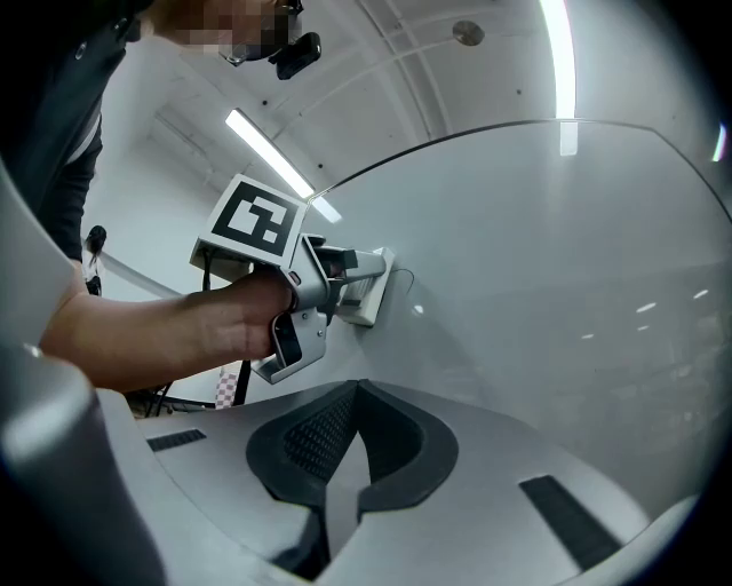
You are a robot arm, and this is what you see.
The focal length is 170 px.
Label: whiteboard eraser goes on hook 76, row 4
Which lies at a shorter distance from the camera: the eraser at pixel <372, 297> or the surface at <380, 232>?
The eraser at pixel <372, 297>

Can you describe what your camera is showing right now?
A person in dark clothing holds a gripper device with a black-and-white square marker on it, pressing a pale block against a large glossy whiteboard under bright ceiling lights.

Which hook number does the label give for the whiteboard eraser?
Hook 76

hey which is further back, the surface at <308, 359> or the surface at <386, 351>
The surface at <386, 351>

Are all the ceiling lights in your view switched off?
No, they're on.

